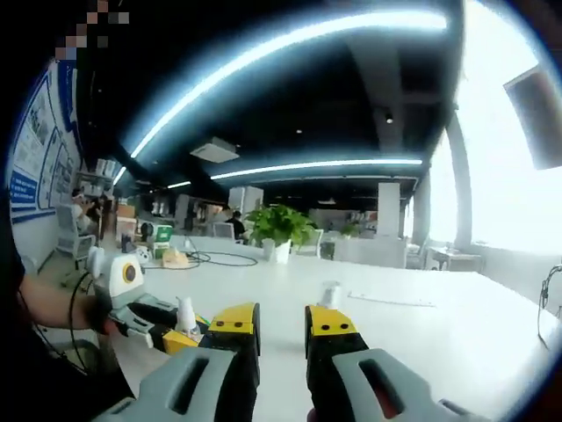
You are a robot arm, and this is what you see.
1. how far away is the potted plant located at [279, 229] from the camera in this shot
94 cm.
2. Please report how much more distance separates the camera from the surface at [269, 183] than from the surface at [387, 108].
344 cm.
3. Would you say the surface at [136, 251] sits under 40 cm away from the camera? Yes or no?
No.
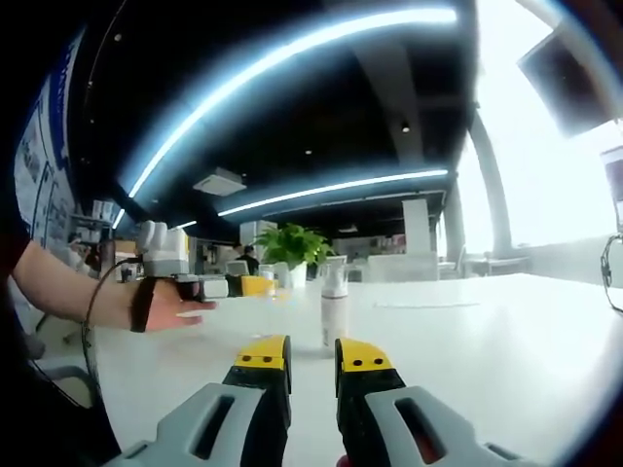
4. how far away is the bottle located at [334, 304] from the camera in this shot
25 cm.
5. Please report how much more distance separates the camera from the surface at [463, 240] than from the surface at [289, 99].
119 cm.
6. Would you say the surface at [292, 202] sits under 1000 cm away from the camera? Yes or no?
Yes.
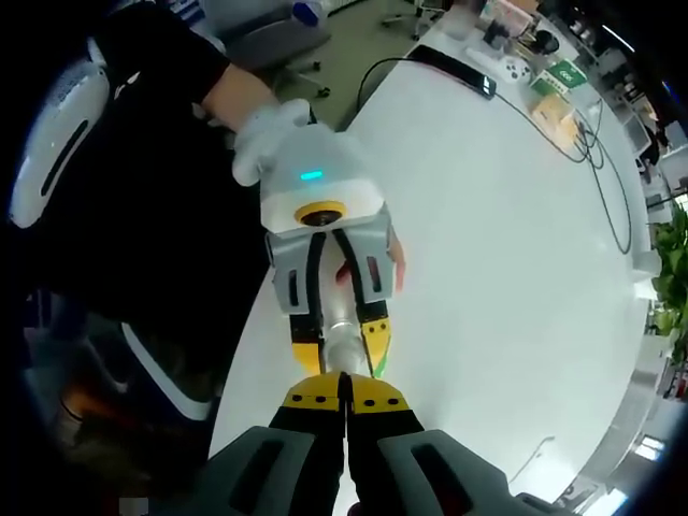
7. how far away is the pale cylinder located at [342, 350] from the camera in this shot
16 cm.
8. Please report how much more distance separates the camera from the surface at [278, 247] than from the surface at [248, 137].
6 cm.
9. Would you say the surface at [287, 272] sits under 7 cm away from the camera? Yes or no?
No.
